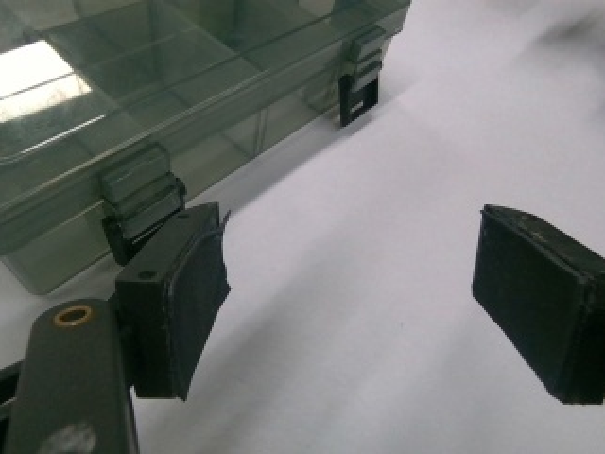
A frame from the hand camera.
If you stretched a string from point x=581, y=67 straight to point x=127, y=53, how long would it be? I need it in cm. around 30.2 cm
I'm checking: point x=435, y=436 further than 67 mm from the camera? yes
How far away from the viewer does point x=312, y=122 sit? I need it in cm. around 20.1 cm
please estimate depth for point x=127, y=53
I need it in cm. around 17.1 cm
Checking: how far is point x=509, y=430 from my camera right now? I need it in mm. around 134 mm
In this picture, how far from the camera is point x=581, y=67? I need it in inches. around 11.5 in
